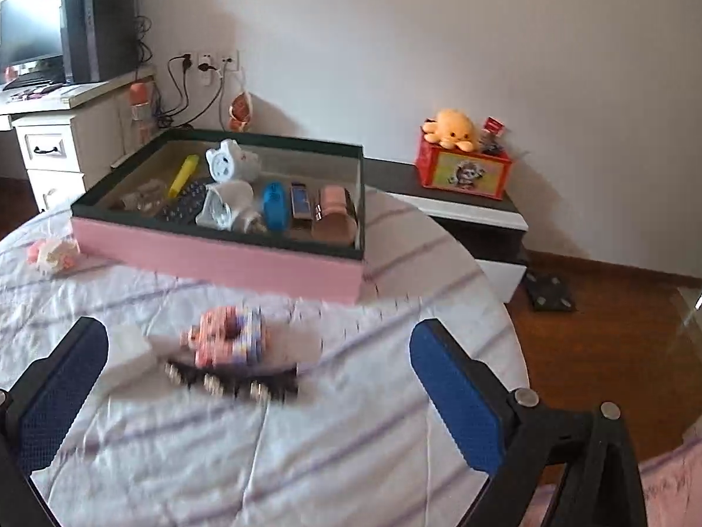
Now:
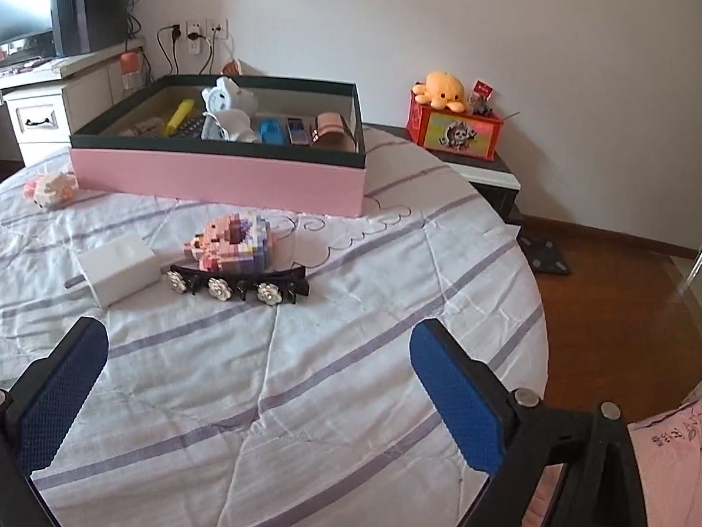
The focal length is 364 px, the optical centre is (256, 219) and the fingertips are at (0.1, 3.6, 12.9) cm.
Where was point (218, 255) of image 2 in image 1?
[212, 355]
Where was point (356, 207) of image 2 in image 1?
[353, 295]
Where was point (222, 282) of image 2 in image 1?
[216, 379]
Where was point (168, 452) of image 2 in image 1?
out of view
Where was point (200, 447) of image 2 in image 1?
out of view
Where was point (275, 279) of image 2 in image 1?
[266, 378]
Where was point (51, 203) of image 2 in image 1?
[53, 272]
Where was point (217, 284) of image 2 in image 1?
[211, 381]
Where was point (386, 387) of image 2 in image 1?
[359, 490]
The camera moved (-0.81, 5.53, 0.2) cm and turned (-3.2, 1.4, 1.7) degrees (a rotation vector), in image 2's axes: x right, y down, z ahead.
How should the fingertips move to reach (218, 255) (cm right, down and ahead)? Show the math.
In image 1: (212, 355)
Lens distortion: too large to triangulate
Depth ≈ 23.7 cm
Right of the camera = (x - centre x) * depth / focal length = (218 - 256) * 23.7 / 364 = -2.5 cm
Down from the camera = (y - centre y) * depth / focal length = (255 - 219) * 23.7 / 364 = 2.3 cm
Offset = (right, down, depth) - fingertips = (-2.5, 2.3, 23.7) - (0.1, 3.6, 12.9) = (-2.6, -1.3, 10.8) cm
Between the fingers? no
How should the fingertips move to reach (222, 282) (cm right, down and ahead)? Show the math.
In image 1: (216, 379)
Lens distortion: too large to triangulate
Depth ≈ 22.0 cm
Right of the camera = (x - centre x) * depth / focal length = (222 - 256) * 22.0 / 364 = -2.1 cm
Down from the camera = (y - centre y) * depth / focal length = (282 - 219) * 22.0 / 364 = 3.8 cm
Offset = (right, down, depth) - fingertips = (-2.1, 3.8, 22.0) - (0.1, 3.6, 12.9) = (-2.2, 0.2, 9.1) cm
Between the fingers? no
